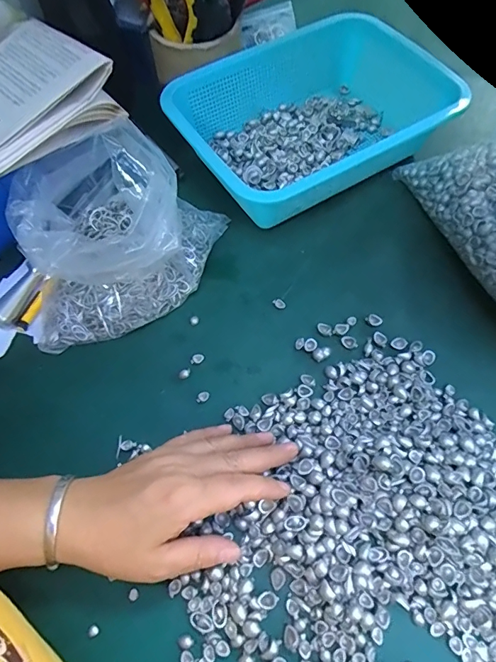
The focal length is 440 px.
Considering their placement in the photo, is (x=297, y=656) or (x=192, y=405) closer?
(x=297, y=656)

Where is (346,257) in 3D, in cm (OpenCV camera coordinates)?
(9.4, -7.0, 42.2)

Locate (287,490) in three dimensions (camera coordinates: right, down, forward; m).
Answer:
(0.028, 0.112, 0.307)

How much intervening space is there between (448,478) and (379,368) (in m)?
0.096

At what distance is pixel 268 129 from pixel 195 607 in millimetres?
454

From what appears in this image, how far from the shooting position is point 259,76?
18.65 inches

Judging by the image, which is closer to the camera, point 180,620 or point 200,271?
point 180,620

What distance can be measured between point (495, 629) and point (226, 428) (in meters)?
0.215

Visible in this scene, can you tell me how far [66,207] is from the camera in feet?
1.394

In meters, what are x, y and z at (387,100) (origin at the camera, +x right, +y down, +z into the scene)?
(0.158, -0.262, 0.499)

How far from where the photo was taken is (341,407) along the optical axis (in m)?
0.351

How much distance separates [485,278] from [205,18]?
0.343 metres

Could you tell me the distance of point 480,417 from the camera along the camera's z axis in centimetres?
34.3

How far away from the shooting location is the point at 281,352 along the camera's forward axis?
381mm

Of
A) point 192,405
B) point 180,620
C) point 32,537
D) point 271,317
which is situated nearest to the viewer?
point 32,537

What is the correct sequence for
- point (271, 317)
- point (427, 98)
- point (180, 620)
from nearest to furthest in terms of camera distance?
point (180, 620), point (271, 317), point (427, 98)

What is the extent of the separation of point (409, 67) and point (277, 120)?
14.6cm

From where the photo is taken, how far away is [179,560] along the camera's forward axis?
0.272 m

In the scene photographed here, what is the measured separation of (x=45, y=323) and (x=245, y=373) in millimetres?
184

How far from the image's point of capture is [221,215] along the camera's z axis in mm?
445

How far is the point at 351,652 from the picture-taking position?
0.275 meters

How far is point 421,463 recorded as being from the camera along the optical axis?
0.318 m

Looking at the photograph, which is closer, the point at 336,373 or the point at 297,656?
the point at 297,656
